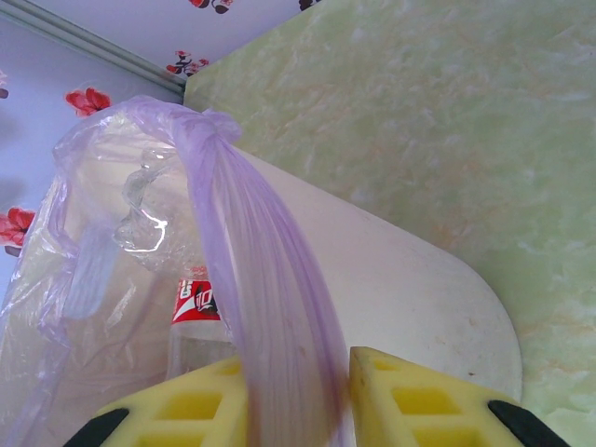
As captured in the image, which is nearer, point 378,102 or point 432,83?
point 432,83

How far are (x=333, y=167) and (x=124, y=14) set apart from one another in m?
0.502

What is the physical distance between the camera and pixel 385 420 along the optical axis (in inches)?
2.48

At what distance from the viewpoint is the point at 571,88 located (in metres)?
0.300

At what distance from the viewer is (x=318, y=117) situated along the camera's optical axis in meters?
0.497

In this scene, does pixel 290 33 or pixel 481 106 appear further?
pixel 290 33

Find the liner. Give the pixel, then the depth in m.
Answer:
[252,252], 0.087 m

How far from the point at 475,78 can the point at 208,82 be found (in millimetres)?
539

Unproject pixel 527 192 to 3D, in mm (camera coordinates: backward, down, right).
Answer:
(-309, -27, 195)

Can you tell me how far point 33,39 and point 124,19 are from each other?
0.172 m

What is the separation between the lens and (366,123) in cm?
44.0

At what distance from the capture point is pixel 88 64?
2.370 ft

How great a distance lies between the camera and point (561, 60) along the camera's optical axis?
1.014 feet

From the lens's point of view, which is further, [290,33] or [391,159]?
[290,33]

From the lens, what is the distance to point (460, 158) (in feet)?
1.161

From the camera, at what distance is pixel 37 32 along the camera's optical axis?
0.662 metres

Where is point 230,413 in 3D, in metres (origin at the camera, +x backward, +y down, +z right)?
(-0.064, 0.034, -0.012)

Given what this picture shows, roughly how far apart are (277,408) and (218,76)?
2.382 ft
